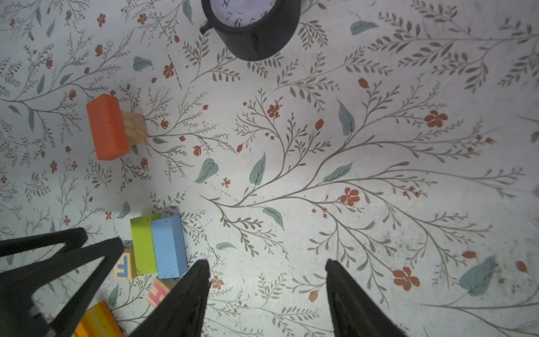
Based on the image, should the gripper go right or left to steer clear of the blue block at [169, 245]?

Right

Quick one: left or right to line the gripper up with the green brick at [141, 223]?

Left

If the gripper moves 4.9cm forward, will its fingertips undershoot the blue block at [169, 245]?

Yes

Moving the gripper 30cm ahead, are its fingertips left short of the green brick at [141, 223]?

No

